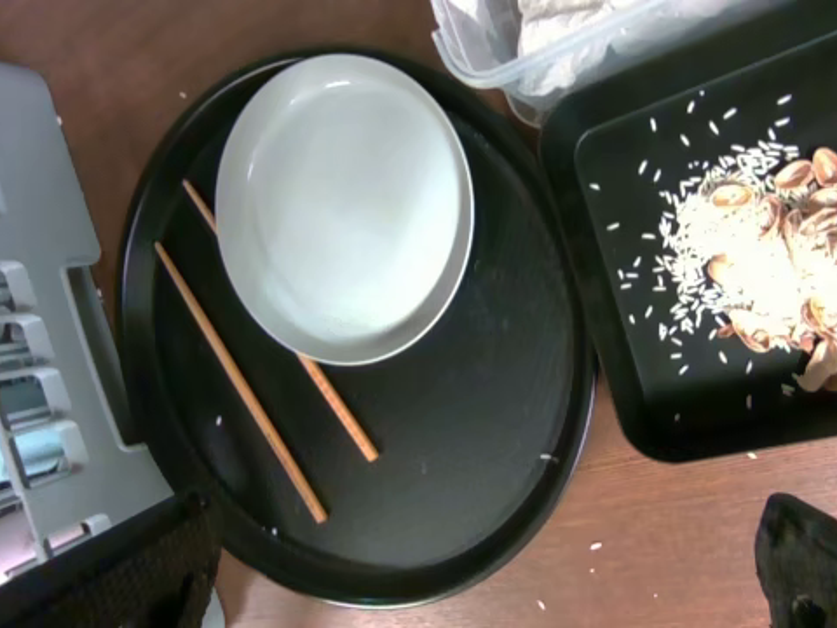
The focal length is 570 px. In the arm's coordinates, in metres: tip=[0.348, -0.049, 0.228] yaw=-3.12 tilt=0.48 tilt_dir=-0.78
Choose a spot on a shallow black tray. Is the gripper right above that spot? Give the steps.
Shallow black tray: at (473, 403)
Where the gripper would land: (629, 339)
Gap right in the image ≈ -0.094 m
Gap up in the image ≈ -0.046 m
Image right, in the arm's axes = (cos(yaw), sin(yaw)) = (cos(-3.12), sin(-3.12)) = (-1.000, -0.022)
Image up, in the arm's axes = (-sin(yaw), cos(yaw)) = (0.022, -1.000)
Move = gap right * image right + gap up * image up = -0.094 * (-1.000, -0.022) + (-0.046) * (0.022, -1.000) = (0.093, 0.048) m
New position = tip + move = (0.348, -0.049) + (0.093, 0.048) = (0.441, -0.001) m
Distance to move = sqrt(0.093^2 + 0.048^2) = 0.105 m
Lined up (within 0.02 m)? 0.105 >= 0.02, so no
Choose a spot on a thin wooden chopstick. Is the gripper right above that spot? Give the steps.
Thin wooden chopstick: at (243, 389)
Where the gripper would land: (629, 339)
Gap right in the image ≈ -0.273 m
Gap up in the image ≈ -0.052 m
Image right, in the arm's axes = (cos(yaw), sin(yaw)) = (cos(-3.12), sin(-3.12)) = (-1.000, -0.022)
Image up, in the arm's axes = (-sin(yaw), cos(yaw)) = (0.022, -1.000)
Move = gap right * image right + gap up * image up = -0.273 * (-1.000, -0.022) + (-0.052) * (0.022, -1.000) = (0.272, 0.058) m
New position = tip + move = (0.348, -0.049) + (0.272, 0.058) = (0.620, 0.009) m
Distance to move = sqrt(0.272^2 + 0.058^2) = 0.278 m
Lined up (within 0.02 m)? 0.278 >= 0.02, so no
